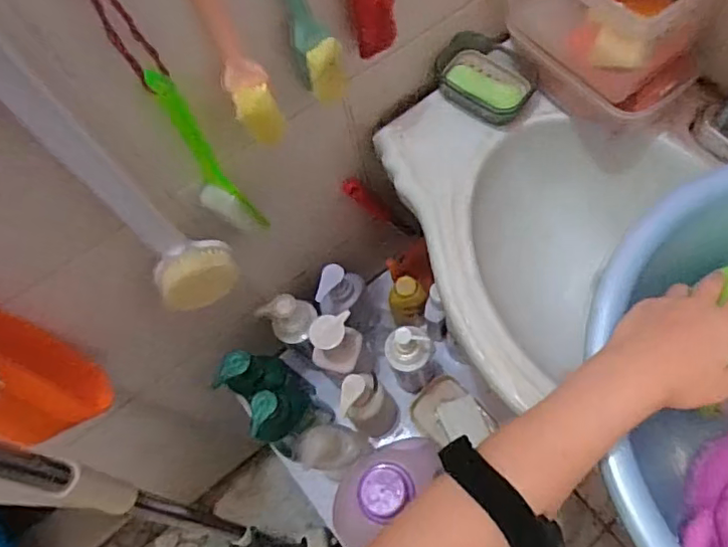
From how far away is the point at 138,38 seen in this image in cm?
41.6

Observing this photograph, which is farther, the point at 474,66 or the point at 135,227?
the point at 474,66

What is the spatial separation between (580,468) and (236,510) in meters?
1.085

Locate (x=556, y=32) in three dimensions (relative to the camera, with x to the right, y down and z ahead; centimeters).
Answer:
(20.3, -25.4, 58.3)

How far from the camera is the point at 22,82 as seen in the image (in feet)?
1.298

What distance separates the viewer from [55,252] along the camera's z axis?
0.546 metres

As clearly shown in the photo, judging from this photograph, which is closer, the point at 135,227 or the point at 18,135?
the point at 18,135

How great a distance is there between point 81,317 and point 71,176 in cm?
21.5

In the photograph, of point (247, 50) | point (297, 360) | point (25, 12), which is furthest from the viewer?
point (297, 360)

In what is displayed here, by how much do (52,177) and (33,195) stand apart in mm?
22

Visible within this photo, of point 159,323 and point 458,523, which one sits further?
point 159,323

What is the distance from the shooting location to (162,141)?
1.798ft

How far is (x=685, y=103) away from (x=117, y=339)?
2.280ft

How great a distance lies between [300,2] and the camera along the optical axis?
46.1 cm

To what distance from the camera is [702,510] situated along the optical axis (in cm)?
41.8

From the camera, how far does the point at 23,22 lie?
377 mm

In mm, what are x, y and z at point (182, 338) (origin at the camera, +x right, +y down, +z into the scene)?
(-214, 76, 752)

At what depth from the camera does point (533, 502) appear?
31.6cm

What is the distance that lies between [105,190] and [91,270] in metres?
0.117

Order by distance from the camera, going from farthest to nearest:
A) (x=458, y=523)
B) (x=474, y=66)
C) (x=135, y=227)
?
(x=474, y=66) > (x=135, y=227) > (x=458, y=523)

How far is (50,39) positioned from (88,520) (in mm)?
1102

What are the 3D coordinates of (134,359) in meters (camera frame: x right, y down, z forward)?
(-0.264, 0.098, 0.741)

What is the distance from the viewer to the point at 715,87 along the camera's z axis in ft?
1.960
